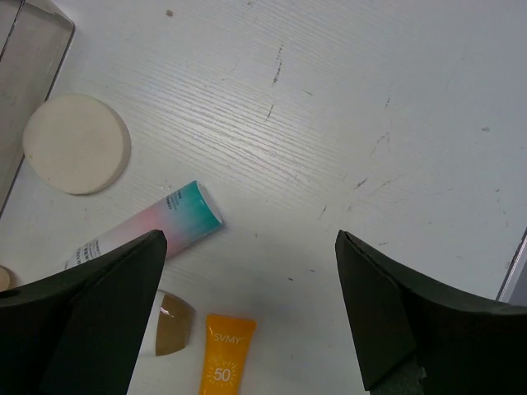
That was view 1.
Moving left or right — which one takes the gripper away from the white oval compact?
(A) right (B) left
A

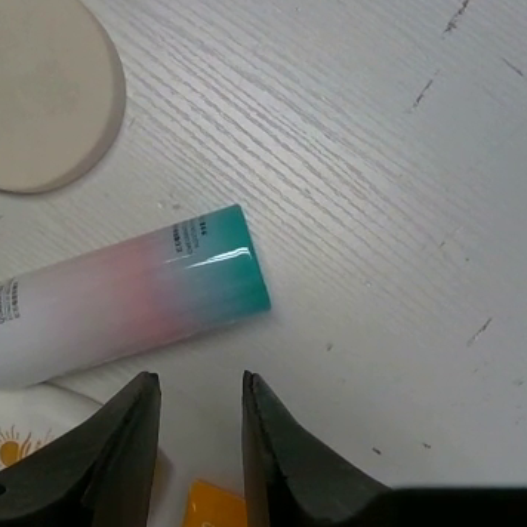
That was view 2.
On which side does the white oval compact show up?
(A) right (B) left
B

